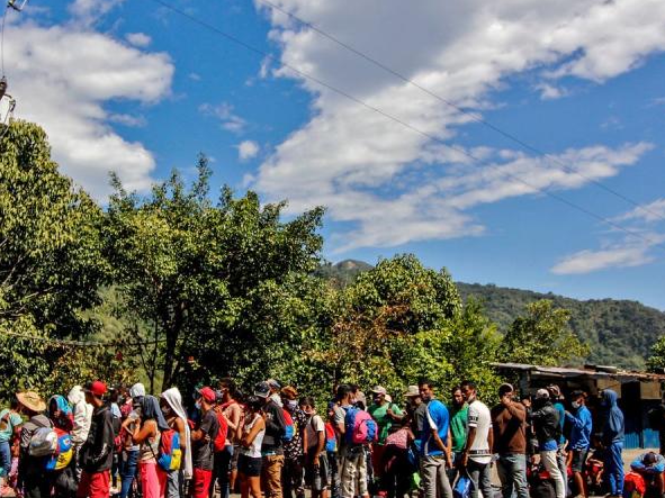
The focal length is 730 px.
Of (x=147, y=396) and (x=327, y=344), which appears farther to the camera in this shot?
(x=327, y=344)

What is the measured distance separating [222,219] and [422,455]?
47.6ft

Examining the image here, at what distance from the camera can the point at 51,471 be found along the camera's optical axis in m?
9.96

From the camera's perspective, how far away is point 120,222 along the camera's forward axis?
23.9m

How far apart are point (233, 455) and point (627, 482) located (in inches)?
290

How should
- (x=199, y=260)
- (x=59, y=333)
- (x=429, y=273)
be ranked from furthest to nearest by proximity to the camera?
(x=429, y=273) → (x=59, y=333) → (x=199, y=260)

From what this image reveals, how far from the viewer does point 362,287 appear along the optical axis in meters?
49.6

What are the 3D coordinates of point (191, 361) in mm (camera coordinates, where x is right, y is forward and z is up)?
(-4181, 21254, -3349)

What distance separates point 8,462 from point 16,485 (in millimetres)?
1060

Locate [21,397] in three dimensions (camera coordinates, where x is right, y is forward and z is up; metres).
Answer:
(-3.76, 8.47, -1.80)

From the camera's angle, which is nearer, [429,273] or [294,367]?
[294,367]

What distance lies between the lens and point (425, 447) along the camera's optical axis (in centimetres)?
962

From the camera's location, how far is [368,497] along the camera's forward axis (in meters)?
9.78

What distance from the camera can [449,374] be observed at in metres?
34.7

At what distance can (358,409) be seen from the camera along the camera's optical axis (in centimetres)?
978

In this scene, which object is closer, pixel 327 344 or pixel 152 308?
pixel 152 308

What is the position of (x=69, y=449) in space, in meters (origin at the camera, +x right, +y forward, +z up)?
(-3.69, 9.86, -2.82)

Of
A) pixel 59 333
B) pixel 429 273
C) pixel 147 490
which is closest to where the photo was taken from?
pixel 147 490

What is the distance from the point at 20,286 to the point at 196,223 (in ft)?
24.5

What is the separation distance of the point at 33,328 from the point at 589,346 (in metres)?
53.9

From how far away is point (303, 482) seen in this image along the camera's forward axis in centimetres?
1039

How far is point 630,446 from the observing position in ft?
95.3

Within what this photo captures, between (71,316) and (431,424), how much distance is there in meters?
20.5
